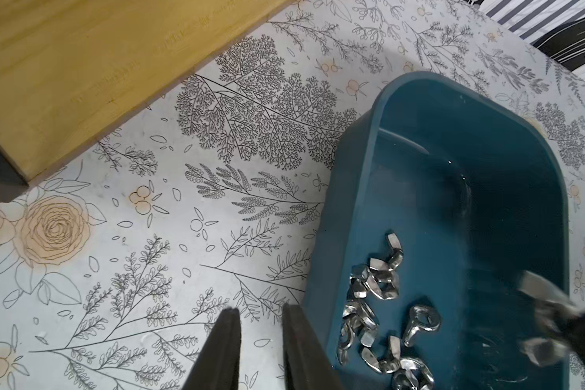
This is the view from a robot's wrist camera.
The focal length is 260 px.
**Question:** Down or up in the picture: which way must the dark teal storage box at column 447, row 173 go to end up at the floral cloth at column 60, row 296?
**Answer:** down

**Question:** Moving 7.5 centimeters along the pointing direction, do the gripper's fingertips undershoot the dark teal storage box at column 447, row 173? (Y/N)
**Answer:** Y

**Question:** Are my jaws positioned on the left of the dark teal storage box at column 447, row 173? (Y/N)
**Answer:** Y

